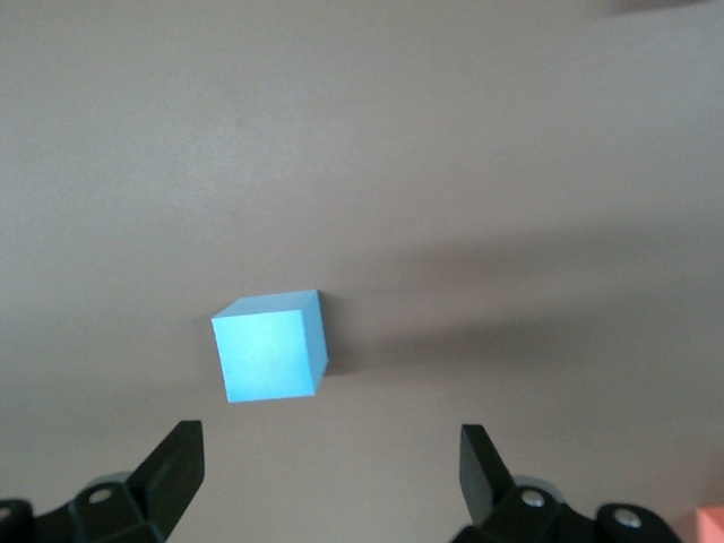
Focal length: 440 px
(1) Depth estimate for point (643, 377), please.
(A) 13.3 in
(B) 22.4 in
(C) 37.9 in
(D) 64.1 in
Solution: (A) 13.3 in
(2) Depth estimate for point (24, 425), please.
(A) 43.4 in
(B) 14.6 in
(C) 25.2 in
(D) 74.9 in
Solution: (B) 14.6 in
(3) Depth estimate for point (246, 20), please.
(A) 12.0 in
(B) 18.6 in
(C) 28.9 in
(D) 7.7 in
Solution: (A) 12.0 in
